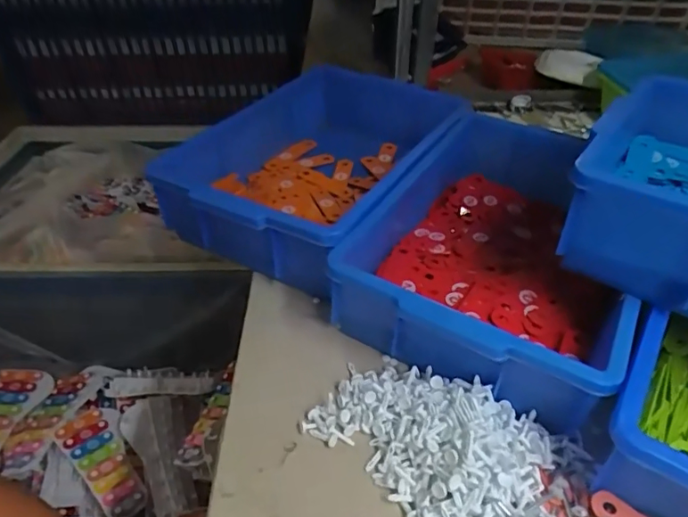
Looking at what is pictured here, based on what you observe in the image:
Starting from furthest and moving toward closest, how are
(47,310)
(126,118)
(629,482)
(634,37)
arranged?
1. (126,118)
2. (634,37)
3. (47,310)
4. (629,482)

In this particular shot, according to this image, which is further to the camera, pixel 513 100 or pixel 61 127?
pixel 61 127

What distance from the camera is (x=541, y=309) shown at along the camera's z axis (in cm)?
48.0

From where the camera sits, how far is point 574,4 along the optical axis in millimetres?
1131

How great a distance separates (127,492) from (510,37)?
126.4cm

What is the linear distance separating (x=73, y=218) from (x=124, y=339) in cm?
32.3

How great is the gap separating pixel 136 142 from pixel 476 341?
1155 millimetres

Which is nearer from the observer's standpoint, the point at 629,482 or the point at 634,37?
the point at 629,482

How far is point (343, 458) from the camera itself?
404 mm

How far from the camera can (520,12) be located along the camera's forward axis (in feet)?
3.913

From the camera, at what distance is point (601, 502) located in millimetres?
361

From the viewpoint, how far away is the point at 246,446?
16.07 inches

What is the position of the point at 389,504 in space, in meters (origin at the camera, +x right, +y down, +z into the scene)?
(0.034, 0.182, 0.376)

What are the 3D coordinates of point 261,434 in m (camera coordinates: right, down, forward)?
(-0.068, 0.144, 0.418)

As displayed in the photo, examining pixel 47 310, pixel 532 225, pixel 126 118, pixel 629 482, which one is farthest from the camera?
pixel 126 118

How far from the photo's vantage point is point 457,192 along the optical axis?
660 millimetres

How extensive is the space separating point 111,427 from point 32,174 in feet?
2.136

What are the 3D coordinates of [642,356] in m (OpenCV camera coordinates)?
(0.215, 0.070, 0.366)

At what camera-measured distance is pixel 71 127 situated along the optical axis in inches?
52.43

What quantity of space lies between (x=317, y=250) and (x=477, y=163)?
321mm

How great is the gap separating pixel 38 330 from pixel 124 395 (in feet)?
0.747

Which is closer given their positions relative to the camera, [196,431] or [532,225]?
[532,225]

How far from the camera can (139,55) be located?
3.633 feet
